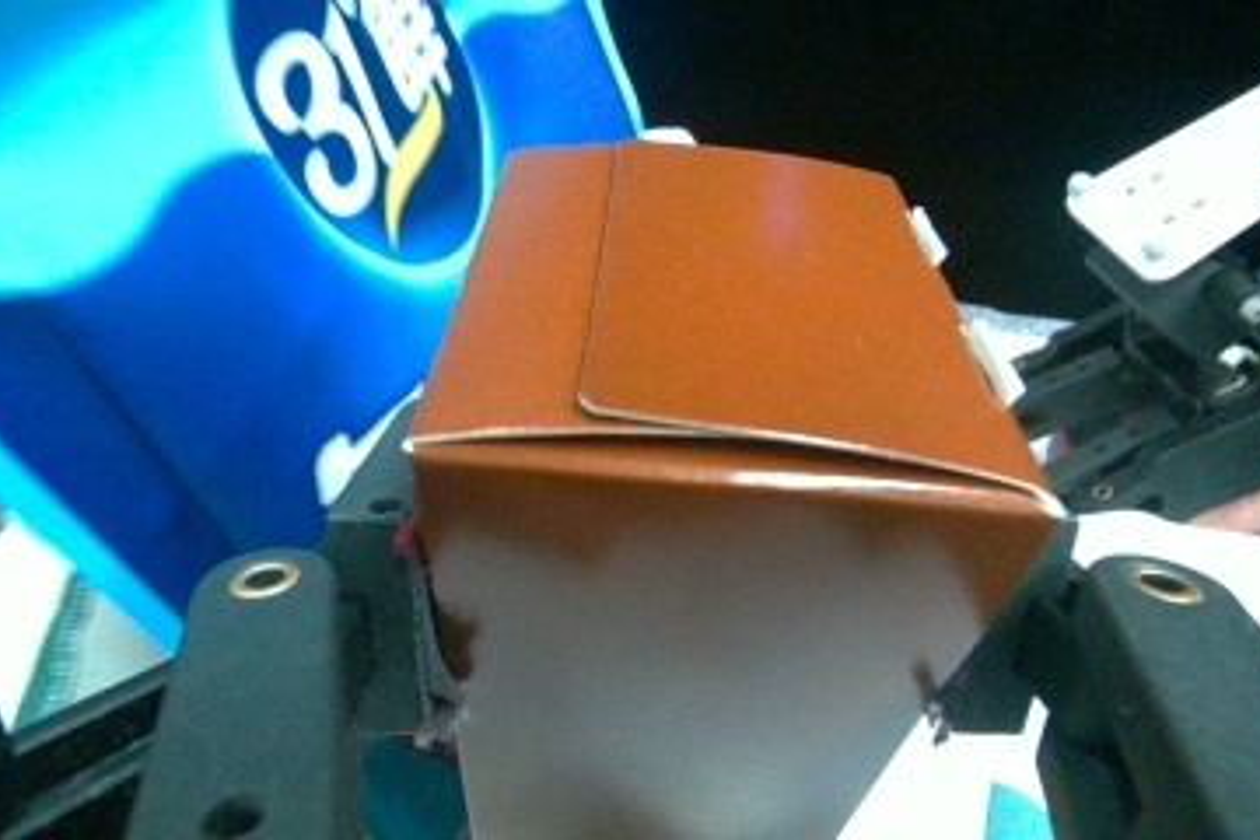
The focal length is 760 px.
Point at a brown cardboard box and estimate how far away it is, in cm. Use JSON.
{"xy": [736, 502], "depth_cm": 6.3}
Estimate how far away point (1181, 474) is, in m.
0.221
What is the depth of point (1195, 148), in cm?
21.1
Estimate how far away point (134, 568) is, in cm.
10.4
